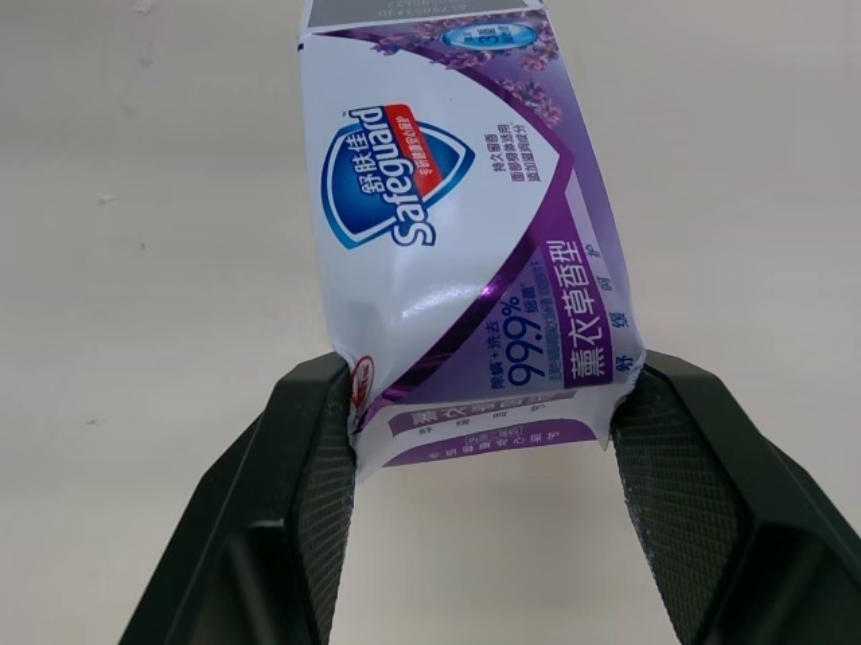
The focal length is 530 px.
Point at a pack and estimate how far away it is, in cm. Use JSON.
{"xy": [474, 274], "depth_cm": 8.1}
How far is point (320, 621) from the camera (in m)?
0.069
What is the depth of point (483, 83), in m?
0.108
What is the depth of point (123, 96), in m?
0.161
